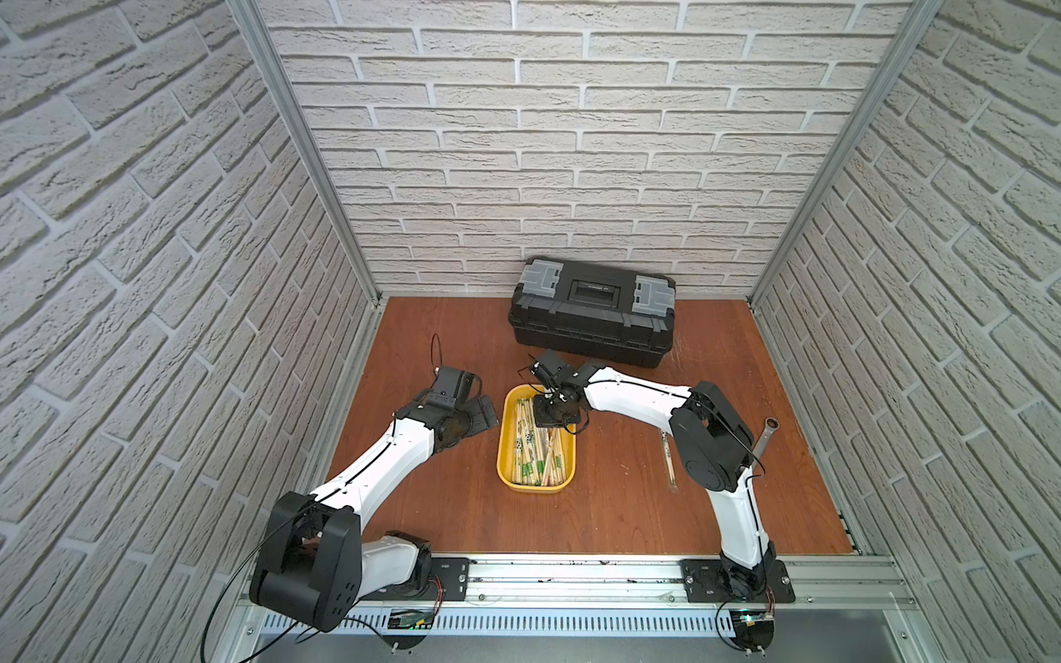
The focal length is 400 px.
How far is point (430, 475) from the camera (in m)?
0.881
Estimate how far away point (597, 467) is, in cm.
90.3
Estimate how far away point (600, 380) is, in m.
0.668
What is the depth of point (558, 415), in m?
0.821
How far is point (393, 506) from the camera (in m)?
0.844
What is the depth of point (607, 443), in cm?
93.6
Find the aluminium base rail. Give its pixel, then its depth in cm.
(425, 610), 74.2 cm
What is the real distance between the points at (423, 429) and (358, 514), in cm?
15.9
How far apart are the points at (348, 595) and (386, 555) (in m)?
0.132
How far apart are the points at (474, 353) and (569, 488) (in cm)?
43.8
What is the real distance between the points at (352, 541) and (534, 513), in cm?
48.2
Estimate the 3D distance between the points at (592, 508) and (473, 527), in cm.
24.8
